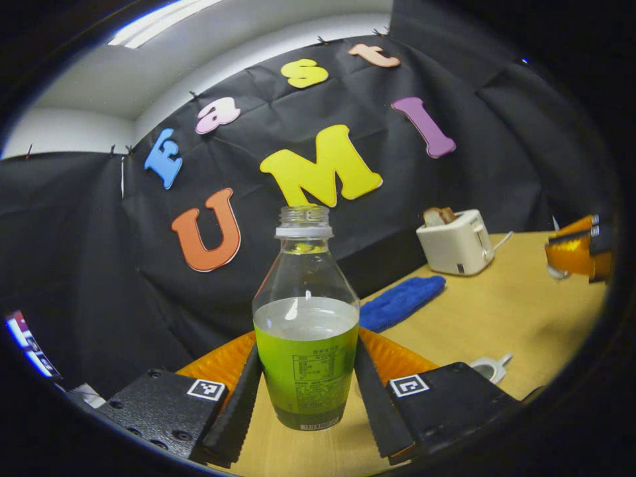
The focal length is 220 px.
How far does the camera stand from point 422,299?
0.429 m

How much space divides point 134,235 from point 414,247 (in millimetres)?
1084

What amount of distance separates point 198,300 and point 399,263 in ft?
2.310

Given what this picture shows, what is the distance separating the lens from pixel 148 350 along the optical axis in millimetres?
468

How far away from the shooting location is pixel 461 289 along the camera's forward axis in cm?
40.6

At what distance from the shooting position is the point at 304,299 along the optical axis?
8.9 centimetres

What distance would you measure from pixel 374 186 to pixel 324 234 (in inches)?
23.20

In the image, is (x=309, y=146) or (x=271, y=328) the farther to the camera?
(x=309, y=146)

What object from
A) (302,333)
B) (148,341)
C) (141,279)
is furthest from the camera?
(141,279)

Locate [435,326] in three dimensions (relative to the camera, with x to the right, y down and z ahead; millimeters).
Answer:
(230, 190, 330)

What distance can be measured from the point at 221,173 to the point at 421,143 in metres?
0.722

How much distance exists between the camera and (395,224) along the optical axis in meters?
0.620

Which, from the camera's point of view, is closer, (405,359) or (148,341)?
(405,359)

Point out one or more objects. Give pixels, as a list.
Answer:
- clear water bottle [305,331]
- teapot [489,368]
- small white lid [556,272]

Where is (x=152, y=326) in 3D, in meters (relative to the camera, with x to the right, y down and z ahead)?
(-0.606, 0.372, 0.541)

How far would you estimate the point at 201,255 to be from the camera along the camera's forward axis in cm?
65.9

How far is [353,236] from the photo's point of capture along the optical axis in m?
0.624

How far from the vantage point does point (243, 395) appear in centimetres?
6.0
